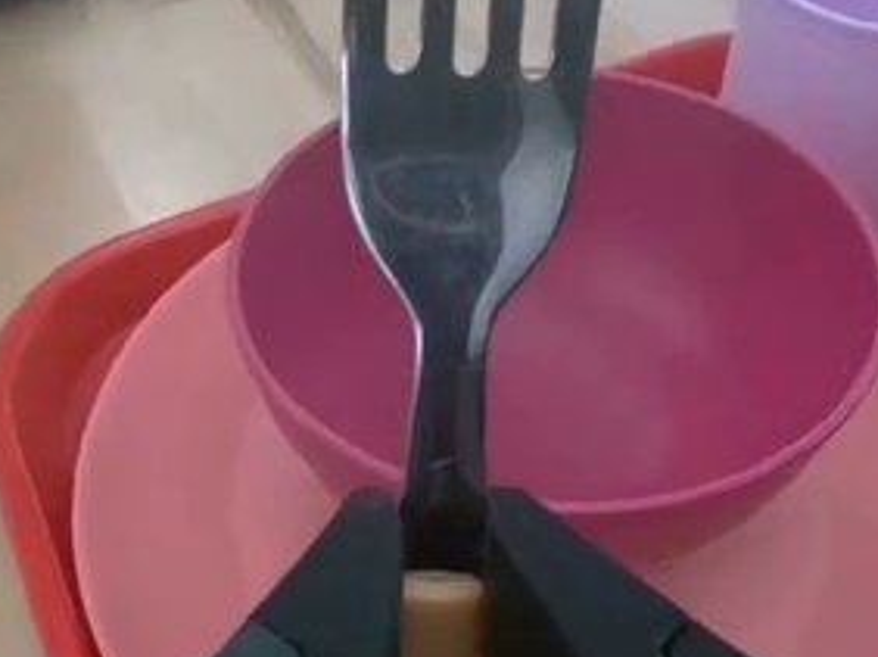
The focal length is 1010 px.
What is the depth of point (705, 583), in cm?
26.1
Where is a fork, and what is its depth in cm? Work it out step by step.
Position in the image: (456, 138)
Endpoints: (350, 192), (564, 200)
Apparent size = sqrt((564 - 350)^2 + (200 - 192)^2) = 214 px
True size ≈ 2.3 cm
Depth = focal length * true size / apparent size = 1010 * 2.3 / 214 = 10.9 cm
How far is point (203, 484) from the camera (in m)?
0.284
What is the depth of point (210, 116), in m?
0.423
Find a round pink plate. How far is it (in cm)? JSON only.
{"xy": [863, 586], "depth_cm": 25.3}
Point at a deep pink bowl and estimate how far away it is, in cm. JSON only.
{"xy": [692, 334], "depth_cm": 27.5}
